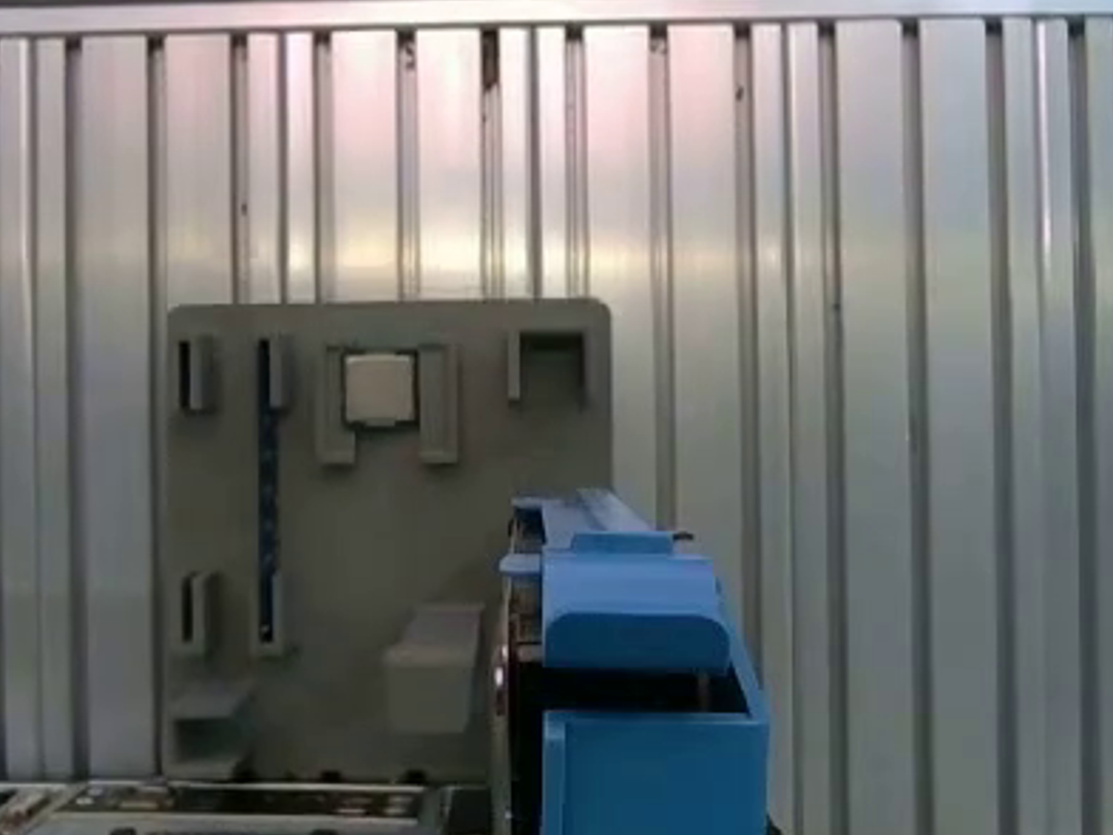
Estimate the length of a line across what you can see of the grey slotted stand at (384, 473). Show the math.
True size ≈ 22.2 cm
Edges: (384, 302), (384, 779)
Size in pixels = 779 − 302 = 477 px
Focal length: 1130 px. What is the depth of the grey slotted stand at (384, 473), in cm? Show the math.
Depth = focal length × true size / size in pixels = 1130 × 22.2 / 477 = 52.6 cm
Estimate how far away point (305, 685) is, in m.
0.525
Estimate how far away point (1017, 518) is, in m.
0.529
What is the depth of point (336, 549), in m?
0.524
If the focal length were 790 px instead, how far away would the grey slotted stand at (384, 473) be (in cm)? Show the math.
Depth = focal length × true size / size in pixels = 790 × 22.2 / 477 = 36.8 cm
